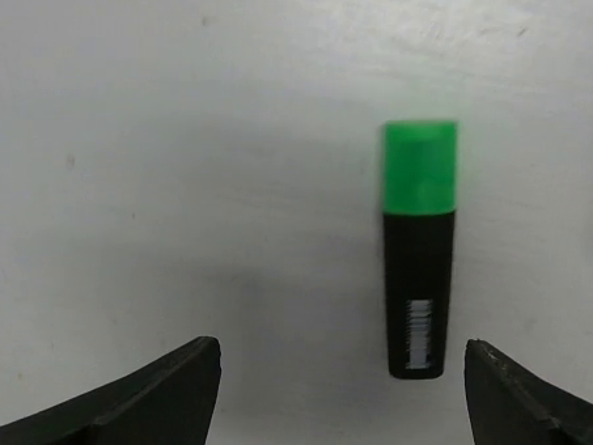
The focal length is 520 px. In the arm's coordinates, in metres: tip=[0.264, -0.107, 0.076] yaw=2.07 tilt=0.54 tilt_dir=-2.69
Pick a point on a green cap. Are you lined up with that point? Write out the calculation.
Green cap: at (418, 144)
Spot straight below the gripper: (342, 277)
Gap right in the picture ≈ 0.027 m
Gap up in the picture ≈ 0.055 m
Picture right, in the arm's axes = (cos(yaw), sin(yaw)) = (cos(2.07), sin(2.07)) = (-0.479, 0.878)
Picture up, in the arm's axes = (-sin(yaw), cos(yaw)) = (-0.878, -0.479)
Move = gap right × picture right + gap up × picture up = 0.027 × (-0.479, 0.878) + 0.055 × (-0.878, -0.479) = (-0.061, -0.003) m
Goal = tip + move = (0.264, -0.107) + (-0.061, -0.003) = (0.203, -0.110) m
Length of the move = √((-0.061)² + (-0.003)²) = 0.061 m
Lined up (within 0.02 m)? 0.061 ≥ 0.02, so no
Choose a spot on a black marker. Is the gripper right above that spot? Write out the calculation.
Black marker: at (418, 196)
Spot straight below the gripper: (342, 277)
Gap right in the picture ≈ 0.029 m
Gap up in the picture ≈ 0.036 m
Picture right, in the arm's axes = (cos(yaw), sin(yaw)) = (cos(2.07), sin(2.07)) = (-0.479, 0.878)
Picture up, in the arm's axes = (-sin(yaw), cos(yaw)) = (-0.878, -0.479)
Move = gap right × picture right + gap up × picture up = 0.029 × (-0.479, 0.878) + 0.036 × (-0.878, -0.479) = (-0.045, 0.008) m
Goal = tip + move = (0.264, -0.107) + (-0.045, 0.008) = (0.219, -0.099) m
Length of the move = √((-0.045)² + 0.008²) = 0.046 m
Lined up (within 0.02 m)? 0.046 ≥ 0.02, so no
